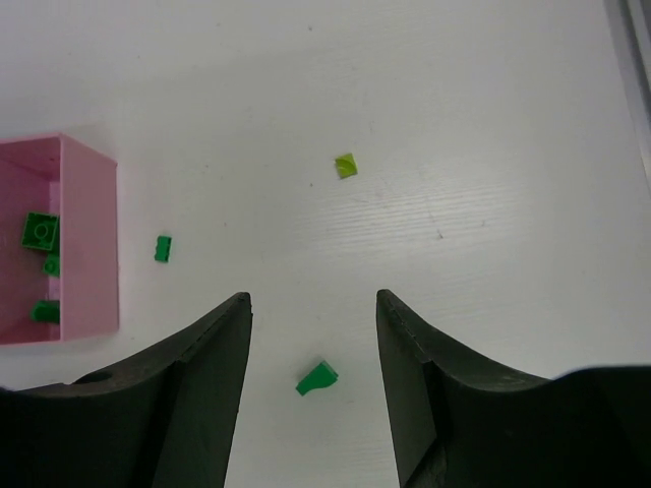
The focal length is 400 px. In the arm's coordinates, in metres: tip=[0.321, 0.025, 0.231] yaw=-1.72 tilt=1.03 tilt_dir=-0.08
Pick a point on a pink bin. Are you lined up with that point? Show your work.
Pink bin: pixel (51, 175)
Where the gripper would land, going straight down: (350, 305)
Offset right in the picture ~ -0.286 m
Offset up in the picture ~ 0.127 m
Picture right, in the arm's axes = (cos(yaw), sin(yaw)) = (cos(-1.72), sin(-1.72)) = (-0.149, -0.989)
Picture up, in the arm's axes = (-sin(yaw), cos(yaw)) = (0.989, -0.149)
Move = offset right * picture right + offset up * picture up = -0.286 * (-0.149, -0.989) + 0.127 * (0.989, -0.149) = (0.168, 0.264) m
Goal = tip + move = (0.321, 0.025) + (0.168, 0.264) = (0.489, 0.289) m
Distance to move = sqrt(0.168**2 + 0.264**2) = 0.313 m
Lined up (within 0.02 m)? 0.313 >= 0.02, so no
